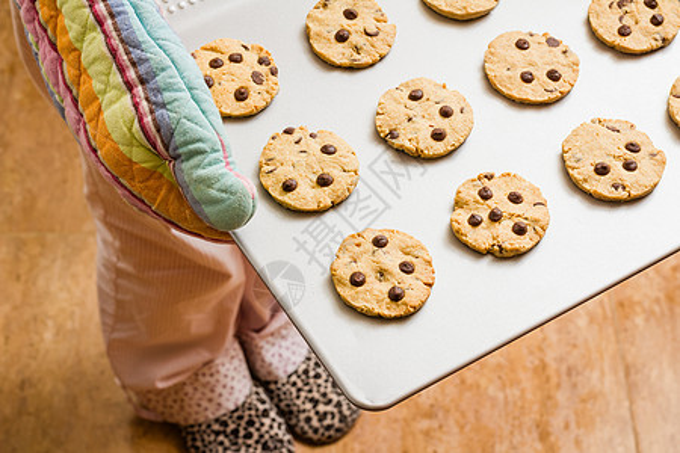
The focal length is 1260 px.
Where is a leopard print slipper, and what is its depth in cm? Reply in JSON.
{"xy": [313, 403], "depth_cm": 135.1}
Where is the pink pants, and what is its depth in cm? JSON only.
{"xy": [177, 310], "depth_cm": 120.0}
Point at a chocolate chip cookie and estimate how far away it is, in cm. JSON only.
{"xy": [612, 160], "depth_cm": 100.9}
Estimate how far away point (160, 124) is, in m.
0.880
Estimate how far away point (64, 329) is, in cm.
143.9
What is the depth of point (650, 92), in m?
1.031
